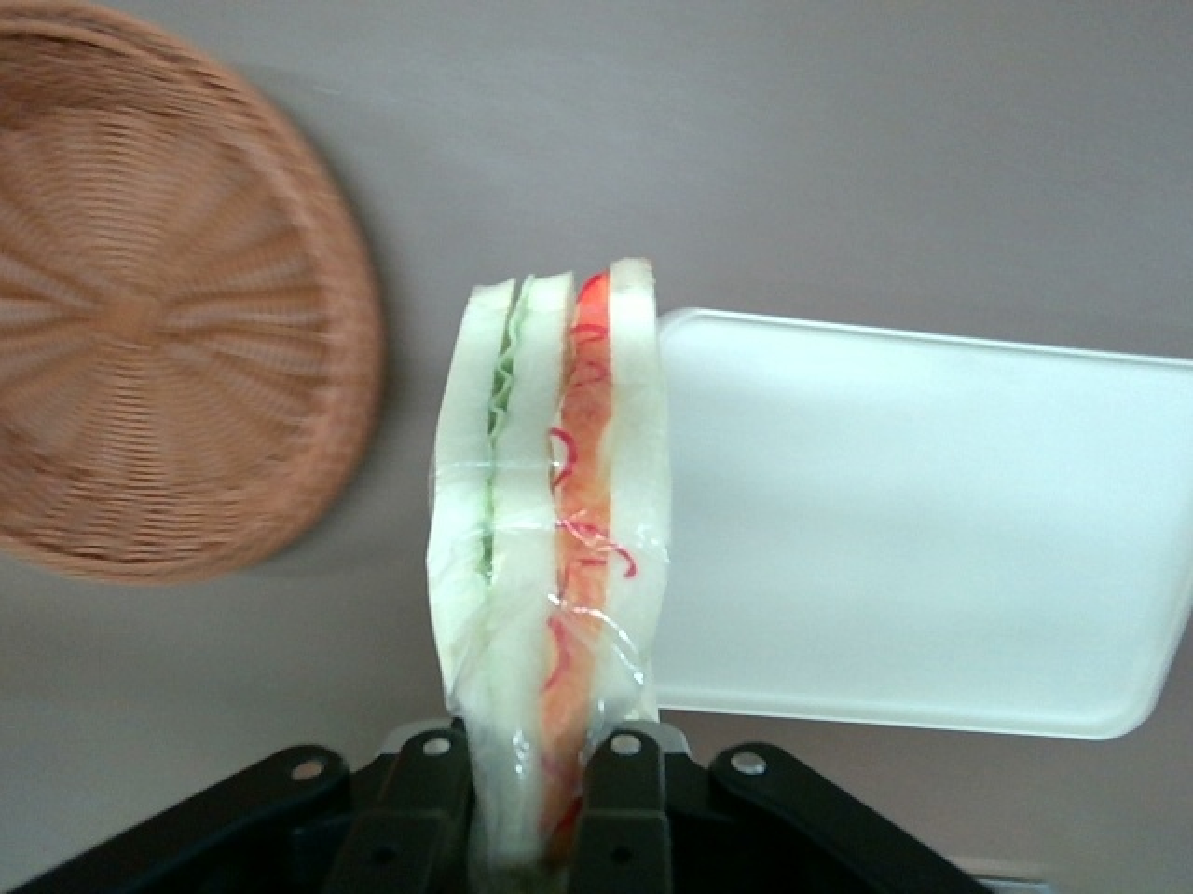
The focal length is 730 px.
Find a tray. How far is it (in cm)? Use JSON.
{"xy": [914, 524], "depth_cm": 46.0}
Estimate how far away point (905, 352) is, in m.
0.430
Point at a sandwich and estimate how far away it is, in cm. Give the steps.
Position in the image: (552, 559)
Edge pixels: (429, 576), (666, 576)
Size in the image = 666 - 429 = 237 px
Real size ≈ 4.4 cm
Depth = focal length * real size / size in the image = 730 * 4.4 / 237 = 13.6 cm
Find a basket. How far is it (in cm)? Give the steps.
Position in the image: (161, 300)
Edge pixels: (192, 49), (192, 578)
Size in the image = 578 - 49 = 529 px
Real size ≈ 27.3 cm
Depth = focal length * real size / size in the image = 730 * 27.3 / 529 = 37.7 cm
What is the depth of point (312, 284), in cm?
40.0
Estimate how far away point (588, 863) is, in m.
0.084
